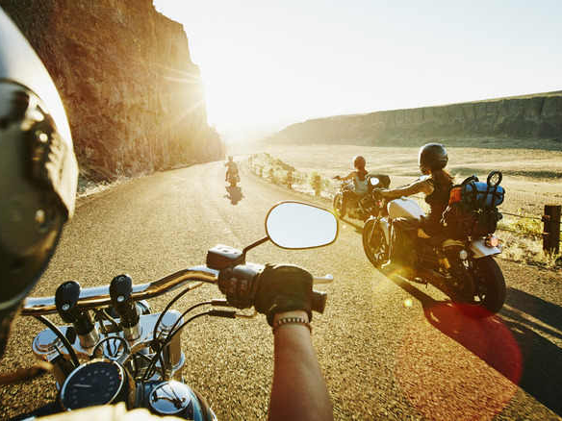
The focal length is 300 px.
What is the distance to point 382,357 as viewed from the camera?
280 centimetres

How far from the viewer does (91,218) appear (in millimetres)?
8476

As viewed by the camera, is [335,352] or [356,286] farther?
[356,286]

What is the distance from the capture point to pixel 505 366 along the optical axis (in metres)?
2.59

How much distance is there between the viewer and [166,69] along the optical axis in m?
35.3

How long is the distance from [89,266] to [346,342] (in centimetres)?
441

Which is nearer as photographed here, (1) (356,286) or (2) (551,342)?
(2) (551,342)

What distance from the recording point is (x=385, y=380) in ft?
8.25

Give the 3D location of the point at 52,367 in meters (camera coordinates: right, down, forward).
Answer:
(-0.93, 0.65, 1.28)

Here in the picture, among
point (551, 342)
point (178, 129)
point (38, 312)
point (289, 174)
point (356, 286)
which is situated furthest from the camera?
point (178, 129)

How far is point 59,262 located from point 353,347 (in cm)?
515

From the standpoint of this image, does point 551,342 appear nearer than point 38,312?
No

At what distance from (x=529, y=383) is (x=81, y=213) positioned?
34.1 ft

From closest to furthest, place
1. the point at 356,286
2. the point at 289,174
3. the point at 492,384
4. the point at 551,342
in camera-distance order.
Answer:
the point at 492,384 → the point at 551,342 → the point at 356,286 → the point at 289,174

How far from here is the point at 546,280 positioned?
4.28 metres

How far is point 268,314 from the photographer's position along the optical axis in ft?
3.48

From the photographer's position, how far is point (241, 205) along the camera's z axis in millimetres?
10881

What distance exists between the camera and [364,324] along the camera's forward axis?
3330mm

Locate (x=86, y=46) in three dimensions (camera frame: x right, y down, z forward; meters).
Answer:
(-11.41, -9.68, 18.27)

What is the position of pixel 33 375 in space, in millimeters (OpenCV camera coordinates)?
(-958, 643, 1219)

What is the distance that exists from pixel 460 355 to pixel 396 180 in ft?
83.8

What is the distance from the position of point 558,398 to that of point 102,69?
79.8ft

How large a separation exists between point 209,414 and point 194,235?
6255 mm
